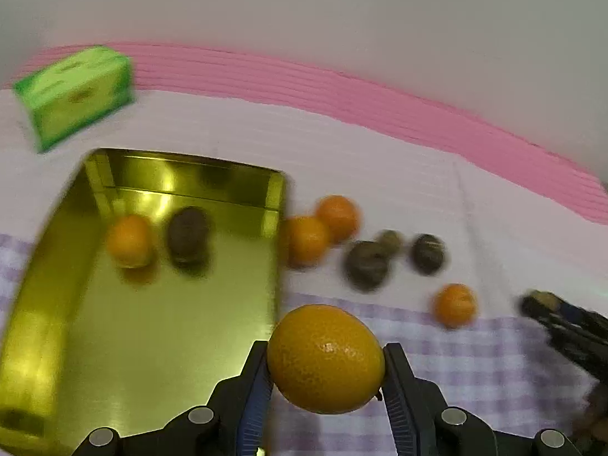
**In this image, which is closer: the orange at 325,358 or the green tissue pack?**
orange

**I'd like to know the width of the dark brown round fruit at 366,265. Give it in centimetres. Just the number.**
3.6

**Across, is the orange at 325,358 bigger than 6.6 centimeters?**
no

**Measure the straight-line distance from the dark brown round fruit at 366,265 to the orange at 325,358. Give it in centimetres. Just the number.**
17.2

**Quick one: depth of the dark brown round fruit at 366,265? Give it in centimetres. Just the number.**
26.4

